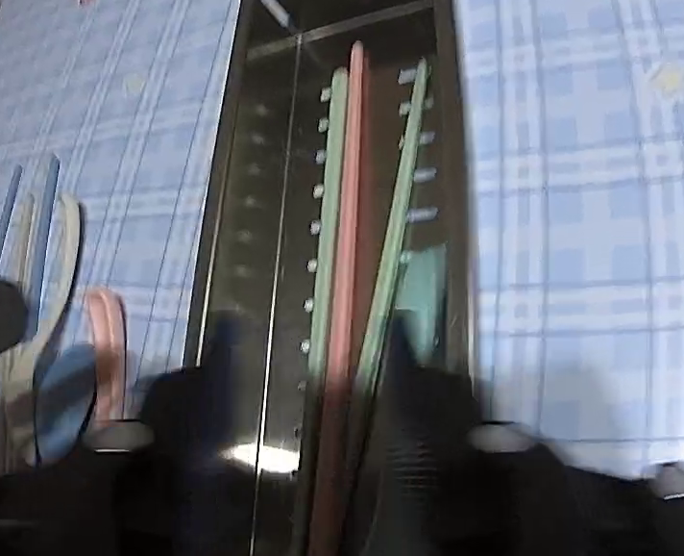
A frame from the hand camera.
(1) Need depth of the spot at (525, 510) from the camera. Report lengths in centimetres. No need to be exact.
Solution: 7 centimetres
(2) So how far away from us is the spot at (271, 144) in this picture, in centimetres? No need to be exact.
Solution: 24 centimetres
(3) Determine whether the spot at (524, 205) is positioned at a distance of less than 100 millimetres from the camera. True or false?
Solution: false
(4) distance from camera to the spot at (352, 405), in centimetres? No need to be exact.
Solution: 20 centimetres
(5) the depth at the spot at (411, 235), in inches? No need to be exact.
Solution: 8 inches
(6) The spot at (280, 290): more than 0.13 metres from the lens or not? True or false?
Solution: true
